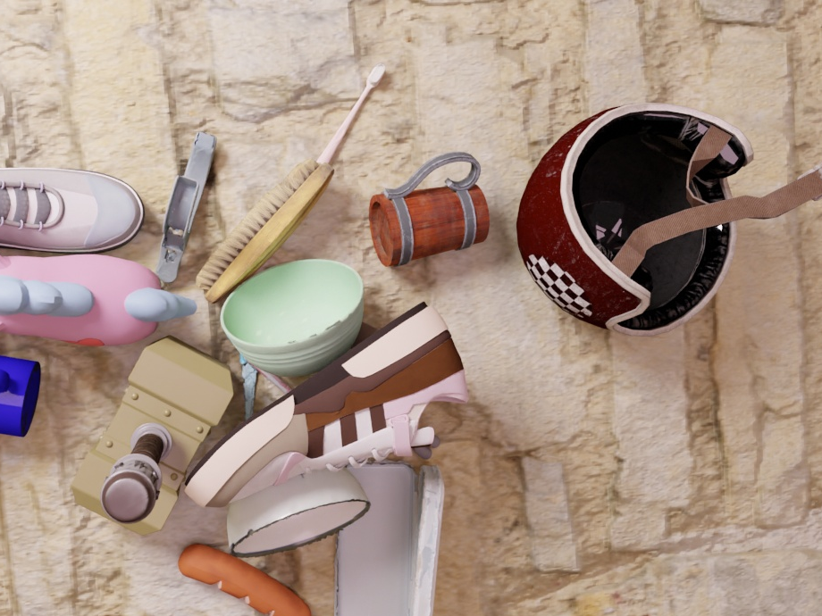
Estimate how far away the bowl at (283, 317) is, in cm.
85.1
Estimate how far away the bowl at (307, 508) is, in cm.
86.1
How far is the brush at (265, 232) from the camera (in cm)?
87.6
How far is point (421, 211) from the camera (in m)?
0.838
